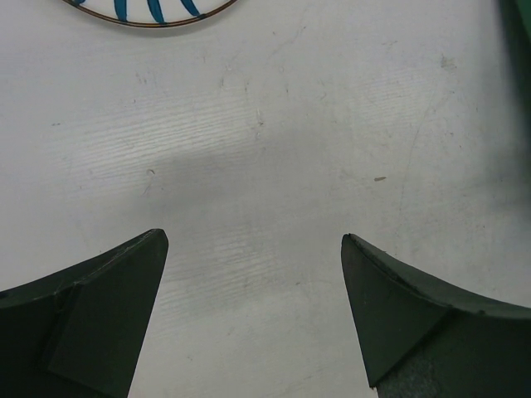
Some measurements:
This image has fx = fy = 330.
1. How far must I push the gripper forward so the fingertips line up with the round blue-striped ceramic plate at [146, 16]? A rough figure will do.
17 centimetres
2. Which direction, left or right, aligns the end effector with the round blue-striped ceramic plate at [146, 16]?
left
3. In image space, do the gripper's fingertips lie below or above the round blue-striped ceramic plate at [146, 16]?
below
